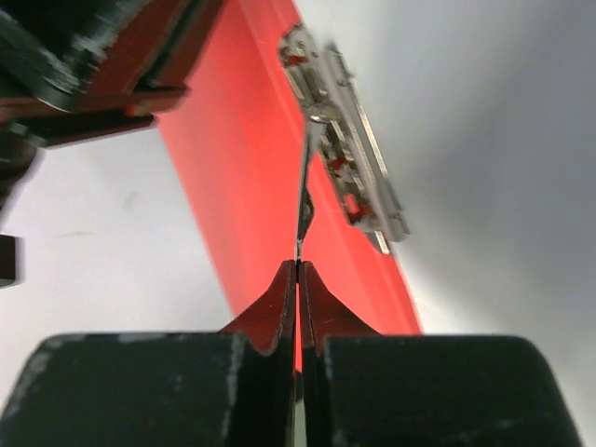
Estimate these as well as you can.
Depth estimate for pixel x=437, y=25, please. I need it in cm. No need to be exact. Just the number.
8

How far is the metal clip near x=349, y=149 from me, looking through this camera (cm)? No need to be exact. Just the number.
12

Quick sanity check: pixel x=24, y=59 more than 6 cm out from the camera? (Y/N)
Y.

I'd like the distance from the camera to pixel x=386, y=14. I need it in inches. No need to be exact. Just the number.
3

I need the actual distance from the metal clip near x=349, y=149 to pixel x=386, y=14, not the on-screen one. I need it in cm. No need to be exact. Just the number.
4

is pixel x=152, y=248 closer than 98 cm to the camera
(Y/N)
Y.

